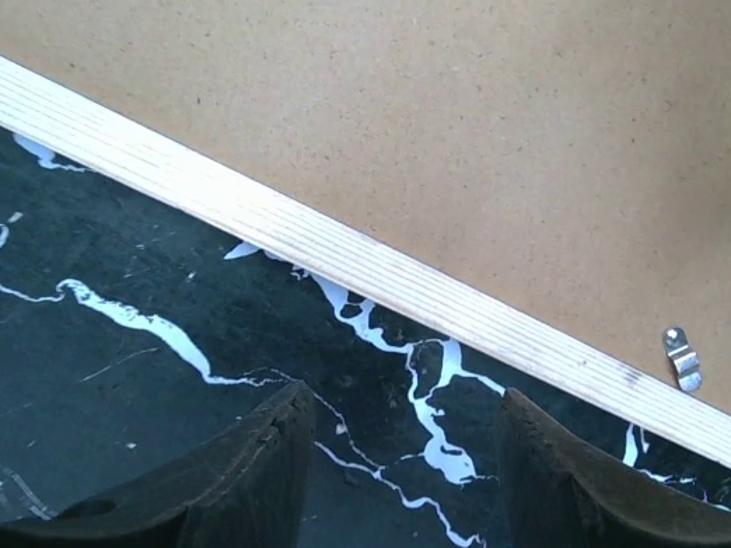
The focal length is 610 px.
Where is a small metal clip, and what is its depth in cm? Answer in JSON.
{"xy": [681, 358], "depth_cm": 19.4}
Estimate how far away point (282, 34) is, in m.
0.163
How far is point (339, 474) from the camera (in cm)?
19.6
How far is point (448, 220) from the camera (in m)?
0.177
